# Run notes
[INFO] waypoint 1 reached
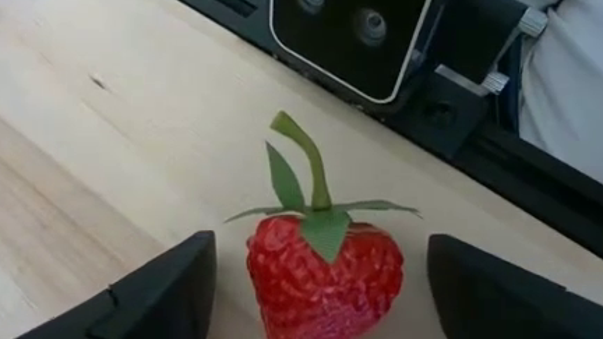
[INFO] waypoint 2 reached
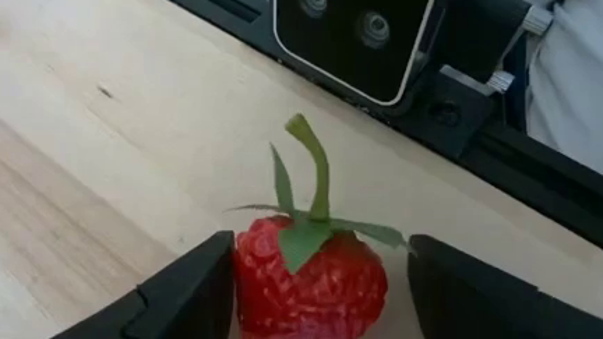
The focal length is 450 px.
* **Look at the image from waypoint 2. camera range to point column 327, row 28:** 11 cm
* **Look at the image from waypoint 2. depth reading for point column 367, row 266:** 9 cm
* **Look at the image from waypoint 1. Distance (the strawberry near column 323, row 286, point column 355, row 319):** 1 cm
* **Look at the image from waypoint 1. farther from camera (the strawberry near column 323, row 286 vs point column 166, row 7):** point column 166, row 7
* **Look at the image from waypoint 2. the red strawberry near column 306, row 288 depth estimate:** 8 cm
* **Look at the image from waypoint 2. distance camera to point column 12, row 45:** 15 cm
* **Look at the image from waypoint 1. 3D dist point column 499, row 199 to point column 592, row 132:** 30 cm
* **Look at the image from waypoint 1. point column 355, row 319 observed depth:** 9 cm
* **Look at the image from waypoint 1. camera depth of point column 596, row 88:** 37 cm
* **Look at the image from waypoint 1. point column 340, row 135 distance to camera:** 13 cm
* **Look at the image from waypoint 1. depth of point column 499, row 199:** 12 cm
